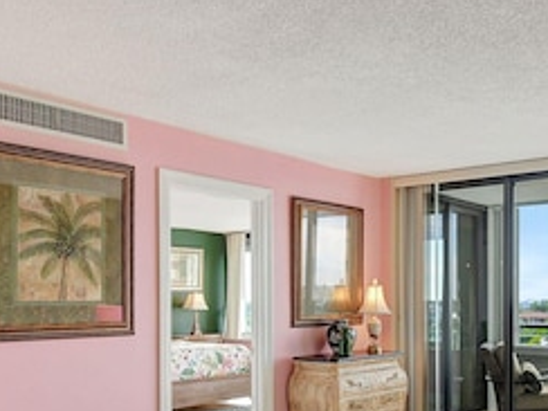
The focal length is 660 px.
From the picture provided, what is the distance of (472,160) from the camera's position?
5.18 m

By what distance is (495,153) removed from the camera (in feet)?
16.1

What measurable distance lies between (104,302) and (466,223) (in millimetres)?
3112

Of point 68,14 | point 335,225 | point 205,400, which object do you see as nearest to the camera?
point 68,14

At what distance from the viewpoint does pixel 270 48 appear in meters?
3.11

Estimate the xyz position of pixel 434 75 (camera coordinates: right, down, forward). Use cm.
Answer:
(81, -64, 328)

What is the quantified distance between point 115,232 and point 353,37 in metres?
2.02

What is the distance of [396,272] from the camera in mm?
5934

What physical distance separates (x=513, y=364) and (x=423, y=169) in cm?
184

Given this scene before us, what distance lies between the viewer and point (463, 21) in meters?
2.66

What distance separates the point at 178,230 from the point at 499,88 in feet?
24.2

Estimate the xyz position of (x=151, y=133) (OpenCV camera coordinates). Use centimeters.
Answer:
(-72, -42, 448)

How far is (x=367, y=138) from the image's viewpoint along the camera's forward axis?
4593 millimetres

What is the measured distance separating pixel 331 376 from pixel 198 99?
7.27 ft

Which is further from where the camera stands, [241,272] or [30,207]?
[241,272]

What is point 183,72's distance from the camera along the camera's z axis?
11.6 feet

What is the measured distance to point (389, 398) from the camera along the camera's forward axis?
5.22 metres

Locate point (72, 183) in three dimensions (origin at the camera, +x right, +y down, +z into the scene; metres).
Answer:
(-1.08, -0.10, 4.07)

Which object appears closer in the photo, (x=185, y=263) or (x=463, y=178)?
(x=463, y=178)

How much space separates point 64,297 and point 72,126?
0.96 meters

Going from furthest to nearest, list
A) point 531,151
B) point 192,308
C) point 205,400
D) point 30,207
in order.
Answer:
point 192,308 > point 205,400 > point 531,151 > point 30,207

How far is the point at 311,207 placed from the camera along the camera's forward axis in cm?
542

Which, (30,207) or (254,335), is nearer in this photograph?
(30,207)
